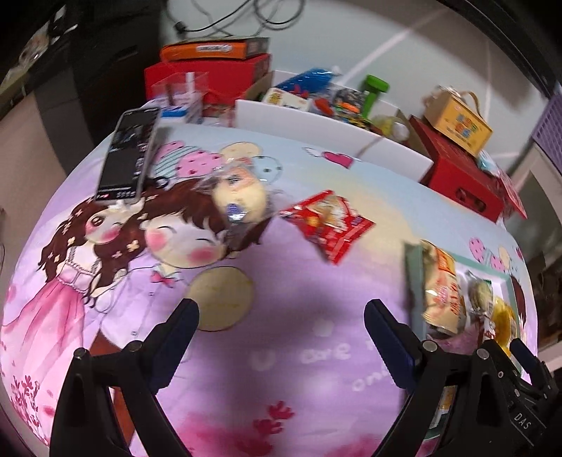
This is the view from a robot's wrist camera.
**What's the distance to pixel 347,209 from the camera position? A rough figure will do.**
21 centimetres

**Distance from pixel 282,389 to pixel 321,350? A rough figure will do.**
5 centimetres

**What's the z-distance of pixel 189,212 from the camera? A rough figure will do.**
23 centimetres

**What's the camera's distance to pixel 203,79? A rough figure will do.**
38 centimetres

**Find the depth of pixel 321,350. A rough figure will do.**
18 centimetres

